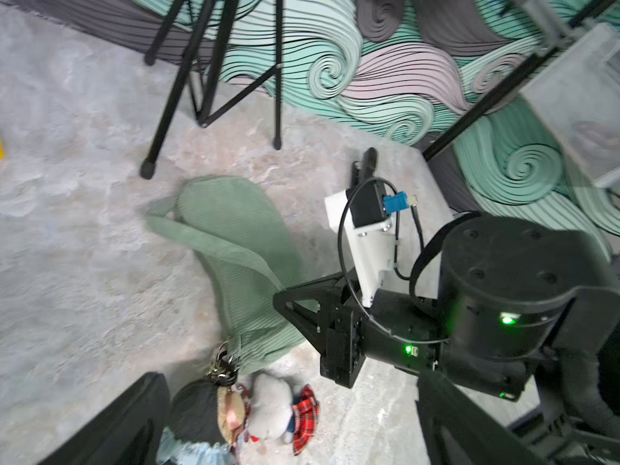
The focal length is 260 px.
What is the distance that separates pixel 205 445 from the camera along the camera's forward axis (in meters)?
0.241

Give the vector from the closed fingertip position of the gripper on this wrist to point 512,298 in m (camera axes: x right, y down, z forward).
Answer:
(0.096, -0.025, 0.027)

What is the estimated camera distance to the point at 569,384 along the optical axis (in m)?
0.135

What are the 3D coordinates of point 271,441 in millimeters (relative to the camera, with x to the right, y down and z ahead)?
(-45, 225, 292)

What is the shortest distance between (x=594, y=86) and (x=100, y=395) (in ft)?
3.150

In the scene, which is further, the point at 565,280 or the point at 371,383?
the point at 371,383

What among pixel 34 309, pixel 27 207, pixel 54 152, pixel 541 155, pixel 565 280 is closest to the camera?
pixel 565 280

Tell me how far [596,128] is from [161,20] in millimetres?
868

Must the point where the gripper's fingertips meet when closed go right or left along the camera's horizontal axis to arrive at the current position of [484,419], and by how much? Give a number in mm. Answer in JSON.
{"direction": "right", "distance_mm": 53}

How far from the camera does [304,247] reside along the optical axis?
1.454ft

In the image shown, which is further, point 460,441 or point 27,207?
point 27,207

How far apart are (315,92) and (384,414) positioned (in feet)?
2.128

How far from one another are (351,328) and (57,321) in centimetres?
28.7

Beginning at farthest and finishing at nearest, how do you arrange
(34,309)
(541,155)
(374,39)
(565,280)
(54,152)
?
(541,155)
(374,39)
(54,152)
(34,309)
(565,280)

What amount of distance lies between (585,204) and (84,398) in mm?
964

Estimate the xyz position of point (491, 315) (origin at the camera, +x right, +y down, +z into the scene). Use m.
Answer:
(0.084, 0.036, 0.128)

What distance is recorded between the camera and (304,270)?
1.381 feet

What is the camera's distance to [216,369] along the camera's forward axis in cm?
28.4

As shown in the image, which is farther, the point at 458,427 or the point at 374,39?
the point at 374,39

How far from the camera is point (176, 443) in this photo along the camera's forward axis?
231 mm

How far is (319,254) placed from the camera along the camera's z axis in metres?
0.455

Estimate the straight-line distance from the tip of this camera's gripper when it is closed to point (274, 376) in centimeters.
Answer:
26.4

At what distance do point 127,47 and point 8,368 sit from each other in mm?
500

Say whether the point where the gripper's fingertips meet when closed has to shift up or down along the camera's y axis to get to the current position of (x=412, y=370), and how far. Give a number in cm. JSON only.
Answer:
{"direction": "down", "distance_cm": 4.2}

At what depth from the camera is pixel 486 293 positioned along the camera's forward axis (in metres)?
0.126

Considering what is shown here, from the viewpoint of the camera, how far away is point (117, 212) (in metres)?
0.314

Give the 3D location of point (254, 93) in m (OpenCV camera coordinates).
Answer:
(-0.124, -0.285, 0.571)
